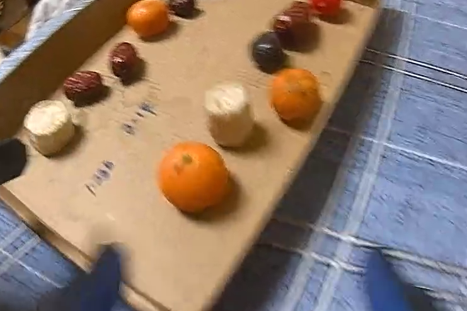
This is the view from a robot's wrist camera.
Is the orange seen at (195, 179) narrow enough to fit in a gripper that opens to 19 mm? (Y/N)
N
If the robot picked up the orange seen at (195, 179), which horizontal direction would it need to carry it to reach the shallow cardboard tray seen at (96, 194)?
left
